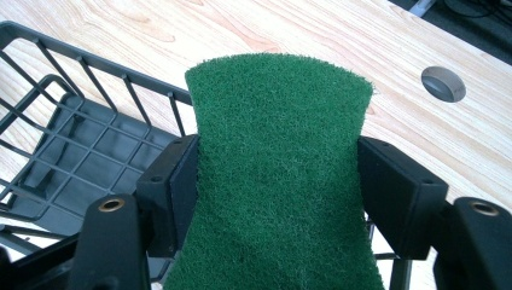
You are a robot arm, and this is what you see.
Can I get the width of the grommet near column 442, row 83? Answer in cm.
5.1 centimetres

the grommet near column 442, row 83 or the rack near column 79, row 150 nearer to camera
The rack

